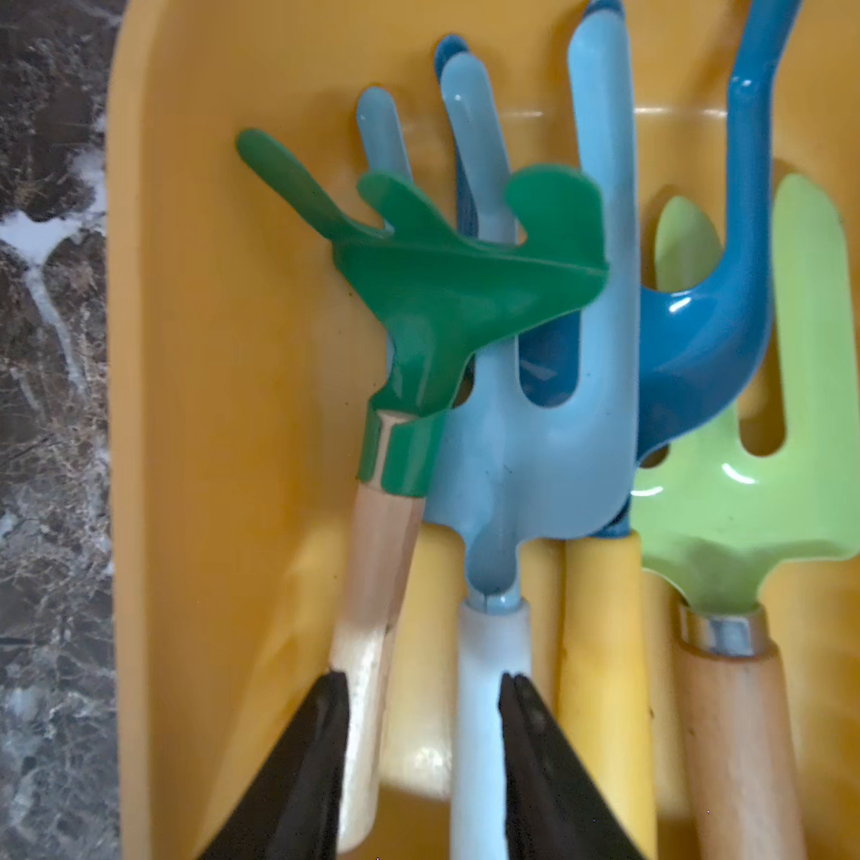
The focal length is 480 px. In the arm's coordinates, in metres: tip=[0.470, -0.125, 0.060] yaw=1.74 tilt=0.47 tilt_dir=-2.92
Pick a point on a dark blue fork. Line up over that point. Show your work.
Dark blue fork: pixel (695, 358)
Spot straight below the gripper: (430, 614)
Error right in the image ≈ 0.062 m
Error up in the image ≈ 0.066 m
Image right, in the arm's axes = (cos(yaw), sin(yaw)) = (cos(1.74), sin(1.74)) = (-0.168, 0.986)
Image up, in the arm's axes = (-sin(yaw), cos(yaw)) = (-0.986, -0.168)
Move = error right * image right + error up * image up = 0.062 * (-0.168, 0.986) + 0.066 * (-0.986, -0.168) = (-0.075, 0.050) m
Target = tip + move = (0.470, -0.125) + (-0.075, 0.050) = (0.395, -0.075) m
Length of the move = sqrt((-0.075)^2 + 0.050^2) = 0.090 m
Lined up already (within 0.02 m)? 0.090 >= 0.02, so no
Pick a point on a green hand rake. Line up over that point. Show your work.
Green hand rake: pixel (448, 282)
Spot straight below the gripper: (430, 614)
Error right in the image ≈ 0.005 m
Error up in the image ≈ 0.081 m
Image right, in the arm's axes = (cos(yaw), sin(yaw)) = (cos(1.74), sin(1.74)) = (-0.168, 0.986)
Image up, in the arm's axes = (-sin(yaw), cos(yaw)) = (-0.986, -0.168)
Move = error right * image right + error up * image up = 0.005 * (-0.168, 0.986) + 0.081 * (-0.986, -0.168) = (-0.081, -0.009) m
Target = tip + move = (0.470, -0.125) + (-0.081, -0.009) = (0.389, -0.134) m
Length of the move = sqrt((-0.081)^2 + (-0.009)^2) = 0.081 m
Lined up already (within 0.02 m)? 0.081 >= 0.02, so no
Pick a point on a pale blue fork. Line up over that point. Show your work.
Pale blue fork: pixel (540, 447)
Spot straight below the gripper: (430, 614)
Error right in the image ≈ 0.026 m
Error up in the image ≈ 0.046 m
Image right, in the arm's axes = (cos(yaw), sin(yaw)) = (cos(1.74), sin(1.74)) = (-0.168, 0.986)
Image up, in the arm's axes = (-sin(yaw), cos(yaw)) = (-0.986, -0.168)
Move = error right * image right + error up * image up = 0.026 * (-0.168, 0.986) + 0.046 * (-0.986, -0.168) = (-0.050, 0.018) m
Target = tip + move = (0.470, -0.125) + (-0.050, 0.018) = (0.420, -0.107) m
Length of the move = sqrt((-0.050)^2 + 0.018^2) = 0.053 m
Lined up already (within 0.02 m)? 0.053 >= 0.02, so no
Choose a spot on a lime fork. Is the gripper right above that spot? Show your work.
Lime fork: pixel (777, 491)
Spot straight below the gripper: (430, 614)
Error right in the image ≈ 0.086 m
Error up in the image ≈ 0.036 m
Image right, in the arm's axes = (cos(yaw), sin(yaw)) = (cos(1.74), sin(1.74)) = (-0.168, 0.986)
Image up, in the arm's axes = (-sin(yaw), cos(yaw)) = (-0.986, -0.168)
Move = error right * image right + error up * image up = 0.086 * (-0.168, 0.986) + 0.036 * (-0.986, -0.168) = (-0.050, 0.079) m
Target = tip + move = (0.470, -0.125) + (-0.050, 0.079) = (0.420, -0.046) m
Length of the move = sqrt((-0.050)^2 + 0.079^2) = 0.093 m
Lined up (within 0.02 m)? 0.093 >= 0.02, so no
